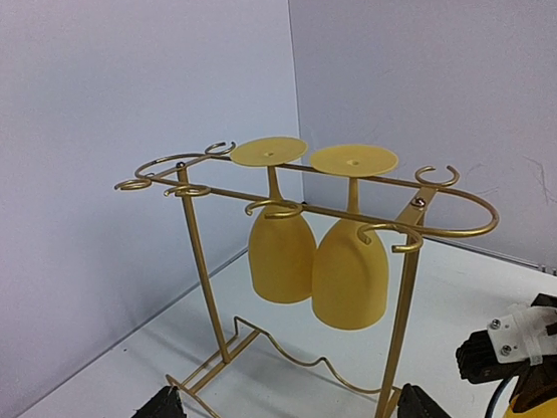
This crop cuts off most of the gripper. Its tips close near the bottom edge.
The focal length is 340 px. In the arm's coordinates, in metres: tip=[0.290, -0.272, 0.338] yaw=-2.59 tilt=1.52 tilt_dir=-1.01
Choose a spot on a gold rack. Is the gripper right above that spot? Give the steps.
Gold rack: at (408, 223)
Spot straight below the gripper: below the picture
Error right in the picture: about 0.065 m
Error up in the picture: about 0.109 m
Picture right, in the arm's axes = (cos(yaw), sin(yaw)) = (cos(-2.59), sin(-2.59)) = (-0.852, -0.524)
Picture up, in the arm's axes = (-sin(yaw), cos(yaw)) = (0.524, -0.852)
Move = error right * picture right + error up * picture up = 0.065 * (-0.852, -0.524) + 0.109 * (0.524, -0.852) = (0.002, -0.127) m
Target = tip + move = (0.290, -0.272) + (0.002, -0.127) = (0.292, -0.399) m
Distance to move = sqrt(0.002^2 + (-0.127)^2) = 0.127 m
Lined up (within 0.02 m)? 0.127 >= 0.02, so no
